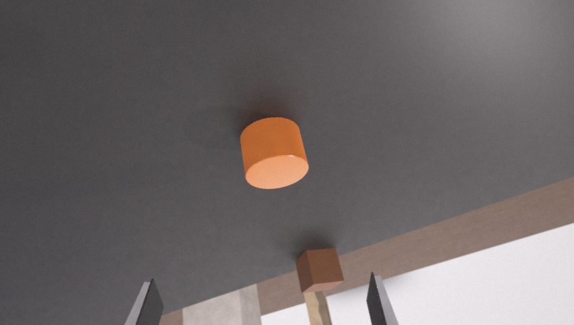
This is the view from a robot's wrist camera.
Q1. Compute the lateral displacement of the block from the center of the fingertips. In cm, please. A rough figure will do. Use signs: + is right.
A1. 4

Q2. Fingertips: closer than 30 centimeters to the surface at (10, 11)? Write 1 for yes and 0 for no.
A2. 1

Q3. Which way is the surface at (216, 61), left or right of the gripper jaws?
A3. left

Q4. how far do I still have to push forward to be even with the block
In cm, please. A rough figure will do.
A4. 14

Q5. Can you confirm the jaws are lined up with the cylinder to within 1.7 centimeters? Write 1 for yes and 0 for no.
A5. 0

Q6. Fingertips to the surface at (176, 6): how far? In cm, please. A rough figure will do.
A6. 10

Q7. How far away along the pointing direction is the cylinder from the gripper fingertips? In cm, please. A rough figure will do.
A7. 5

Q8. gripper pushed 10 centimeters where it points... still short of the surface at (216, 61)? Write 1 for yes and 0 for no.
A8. 0

